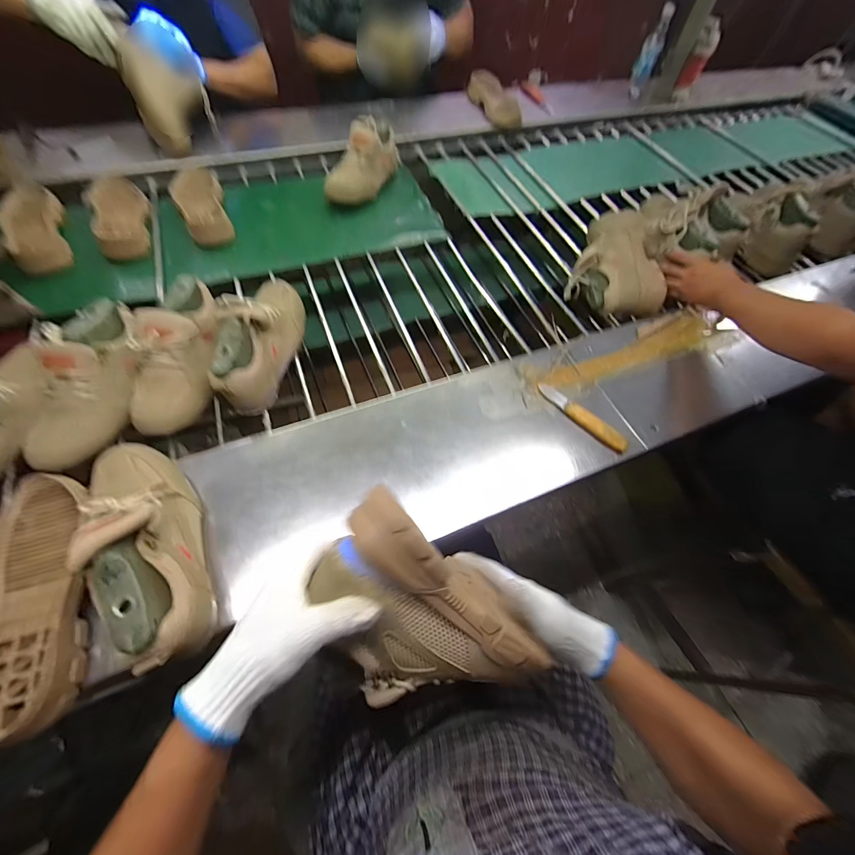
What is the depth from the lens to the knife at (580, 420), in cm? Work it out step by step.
Opposite edges: (538, 384), (627, 450)
True span parallel to the image plane ≈ 17.9 cm
Span in pixels = √((627 - 538)² + (450 - 384)²) = 111 px
Focal length ≈ 360 px
Depth = focal length × true span / span in pixels = 360 × 17.9 / 111 = 58.1 cm
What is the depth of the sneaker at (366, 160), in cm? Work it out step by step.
Opposite edges: (385, 121), (345, 207)
True span parallel to the image plane ≈ 23.2 cm
Span in pixels = √((385 - 345)² + (207 - 121)²) = 95 px
Depth = focal length × true span / span in pixels = 360 × 23.2 / 95 = 87.9 cm
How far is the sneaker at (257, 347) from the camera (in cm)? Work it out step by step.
Opposite edges: (267, 280), (256, 415)
True span parallel to the image plane ≈ 22.3 cm
Span in pixels = √((267 - 256)² + (415 - 280)²) = 135 px
Depth = focal length × true span / span in pixels = 360 × 22.3 / 135 = 59.5 cm
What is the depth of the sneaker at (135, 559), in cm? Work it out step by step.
Opposite edges: (139, 443), (139, 676)
True span parallel to the image plane ≈ 26.0 cm
Span in pixels = 676 - 443 = 233 px
Depth = focal length × true span / span in pixels = 360 × 26.0 / 233 = 40.2 cm
